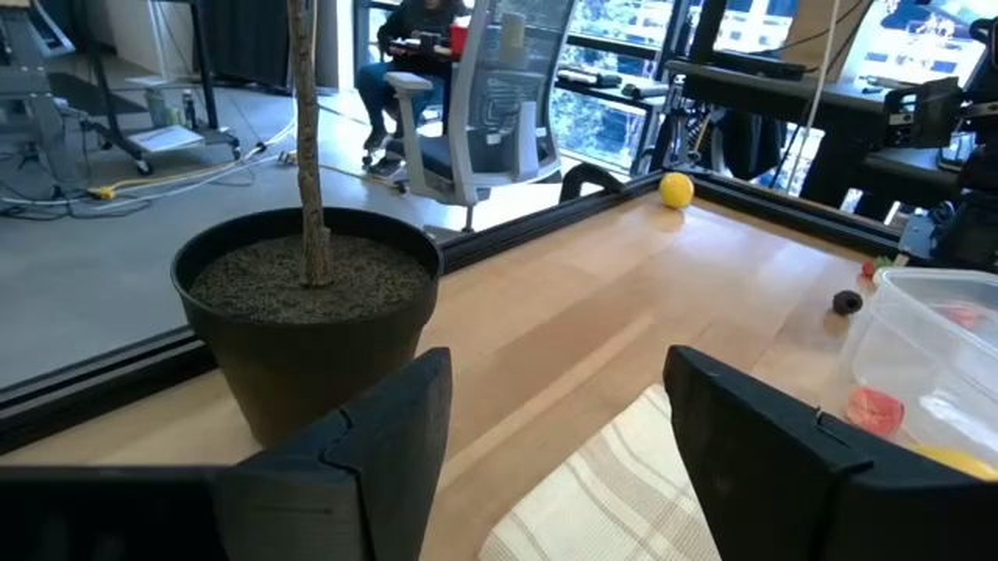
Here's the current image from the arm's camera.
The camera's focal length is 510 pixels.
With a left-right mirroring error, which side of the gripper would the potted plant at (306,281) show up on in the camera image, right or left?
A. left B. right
B.
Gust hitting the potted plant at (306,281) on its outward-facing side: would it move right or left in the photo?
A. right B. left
A.
